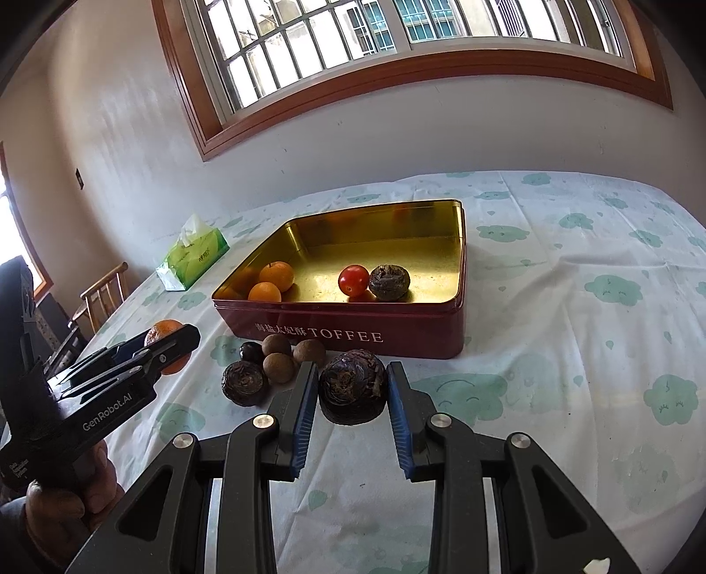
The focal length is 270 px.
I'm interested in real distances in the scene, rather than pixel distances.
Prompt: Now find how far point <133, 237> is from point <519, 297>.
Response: About 82.0 inches.

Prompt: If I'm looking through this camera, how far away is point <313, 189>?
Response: Its depth is about 30.2 inches.

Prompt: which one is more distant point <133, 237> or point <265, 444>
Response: Point <133, 237>.

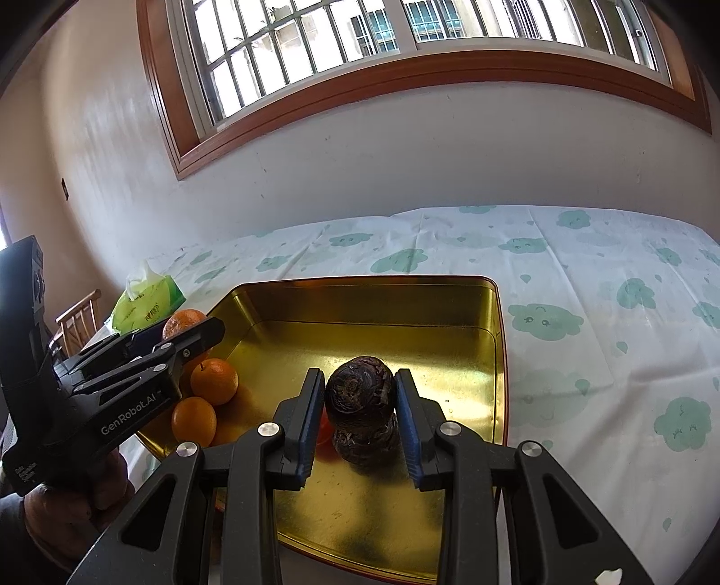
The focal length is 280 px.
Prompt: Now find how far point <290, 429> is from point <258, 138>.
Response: About 27.3 inches.

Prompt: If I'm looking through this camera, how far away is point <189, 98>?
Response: Its depth is about 23.5 inches.

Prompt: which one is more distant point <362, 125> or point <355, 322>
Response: Point <362, 125>.

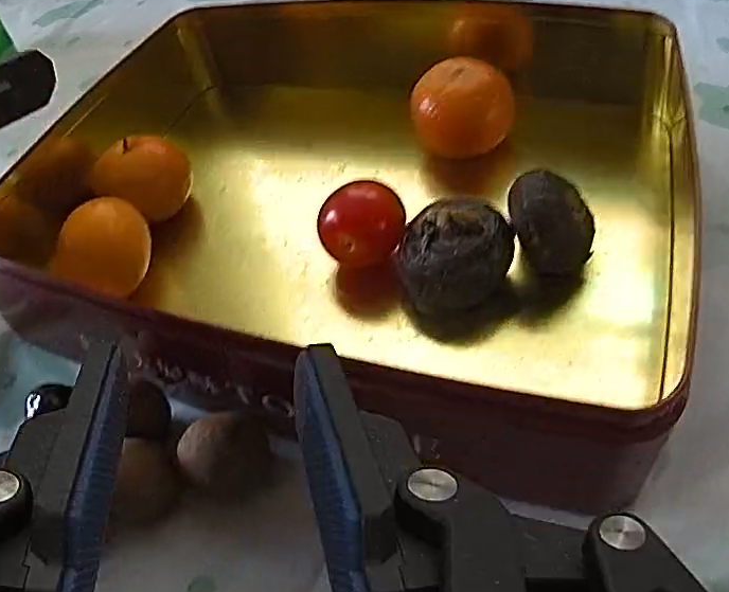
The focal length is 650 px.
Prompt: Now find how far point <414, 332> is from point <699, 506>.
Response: About 4.2 inches.

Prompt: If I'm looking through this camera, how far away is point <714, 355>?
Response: Its depth is about 7.2 inches.

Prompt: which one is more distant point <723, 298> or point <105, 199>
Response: Point <105, 199>.

